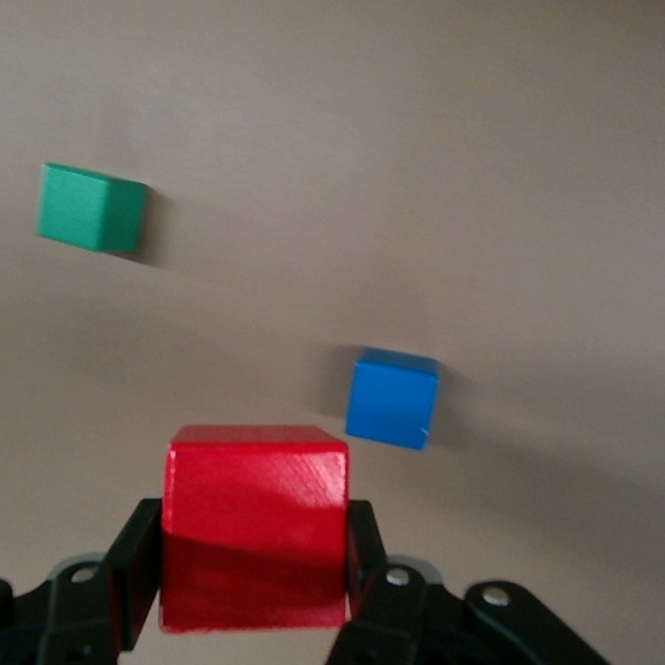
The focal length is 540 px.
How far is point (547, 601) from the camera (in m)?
0.372
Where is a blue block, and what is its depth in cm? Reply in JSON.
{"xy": [392, 398], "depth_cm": 32.0}
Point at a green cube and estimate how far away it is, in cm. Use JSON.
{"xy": [92, 208], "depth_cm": 34.5}
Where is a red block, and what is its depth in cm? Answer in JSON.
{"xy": [258, 534], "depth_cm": 13.7}
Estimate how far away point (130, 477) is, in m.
0.436
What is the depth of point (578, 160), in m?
0.321
